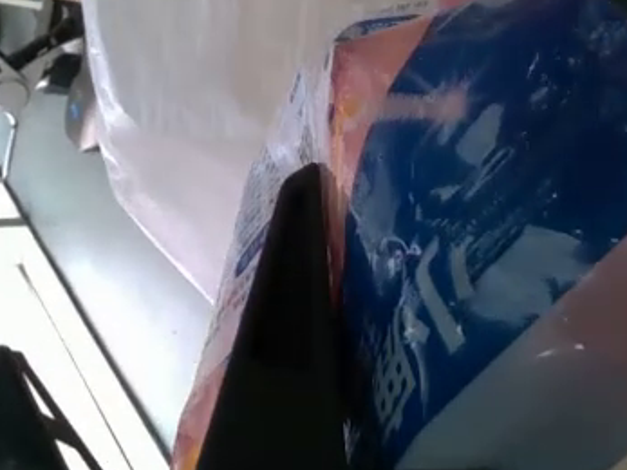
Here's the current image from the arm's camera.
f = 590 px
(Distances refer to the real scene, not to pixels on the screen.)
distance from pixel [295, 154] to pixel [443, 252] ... 6.3 cm
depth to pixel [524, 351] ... 6.9 cm
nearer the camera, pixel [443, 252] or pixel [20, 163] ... pixel [443, 252]
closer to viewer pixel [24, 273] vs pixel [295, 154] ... pixel [295, 154]
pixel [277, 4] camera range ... 27.4 cm
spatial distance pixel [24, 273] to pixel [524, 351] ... 268.0 cm
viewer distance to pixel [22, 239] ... 258.6 cm
